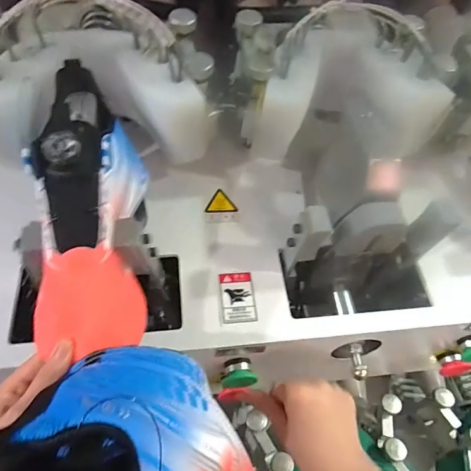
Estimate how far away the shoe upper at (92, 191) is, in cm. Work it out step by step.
Edges: (79, 60), (96, 352)
True size ≈ 25.5 cm
Apparent size = √((96 - 79)² + (352 - 60)²) = 292 px
Focal length ≈ 380 px
Distance = focal length · true size / apparent size = 380 · 25.5 / 292 = 33.2 cm
